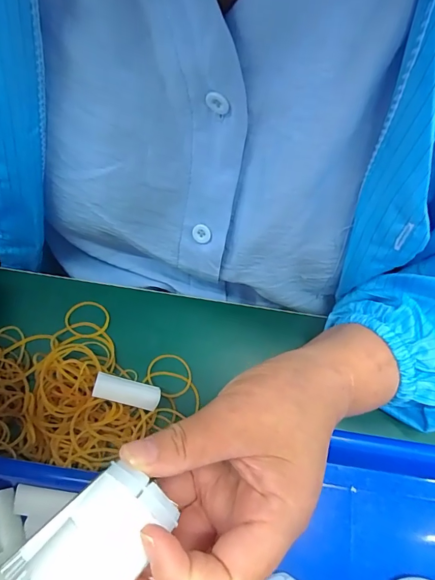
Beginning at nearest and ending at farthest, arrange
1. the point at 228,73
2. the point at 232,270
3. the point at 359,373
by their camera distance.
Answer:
the point at 228,73 → the point at 359,373 → the point at 232,270

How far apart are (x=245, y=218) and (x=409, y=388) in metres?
0.138

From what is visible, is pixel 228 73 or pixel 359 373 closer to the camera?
pixel 228 73

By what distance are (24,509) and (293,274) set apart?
0.228 metres

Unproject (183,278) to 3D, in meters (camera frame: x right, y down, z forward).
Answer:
(-0.028, -0.008, 0.319)

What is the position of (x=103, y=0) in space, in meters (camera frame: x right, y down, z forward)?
(-0.051, -0.126, 0.179)

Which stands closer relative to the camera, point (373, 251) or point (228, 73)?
point (228, 73)

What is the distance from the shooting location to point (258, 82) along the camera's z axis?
7.49 inches

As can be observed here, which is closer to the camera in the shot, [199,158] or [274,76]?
[274,76]

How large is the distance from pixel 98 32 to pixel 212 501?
0.229 meters

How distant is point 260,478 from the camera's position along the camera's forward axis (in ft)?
0.528

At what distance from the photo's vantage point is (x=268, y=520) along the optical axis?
0.150 m

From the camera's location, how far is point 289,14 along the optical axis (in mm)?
169

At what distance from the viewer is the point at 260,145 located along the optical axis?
0.214 metres

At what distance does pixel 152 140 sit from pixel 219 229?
64mm

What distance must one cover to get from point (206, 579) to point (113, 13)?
0.240 metres

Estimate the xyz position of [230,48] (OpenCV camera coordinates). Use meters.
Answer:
(0.005, -0.103, 0.178)

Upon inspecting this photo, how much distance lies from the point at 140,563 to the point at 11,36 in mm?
228

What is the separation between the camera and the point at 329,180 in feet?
0.689

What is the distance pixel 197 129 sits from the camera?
21.8 cm

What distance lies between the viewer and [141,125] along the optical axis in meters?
0.214

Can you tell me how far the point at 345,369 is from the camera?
211 millimetres

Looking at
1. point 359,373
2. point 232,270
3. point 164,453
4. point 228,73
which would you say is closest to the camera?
point 164,453
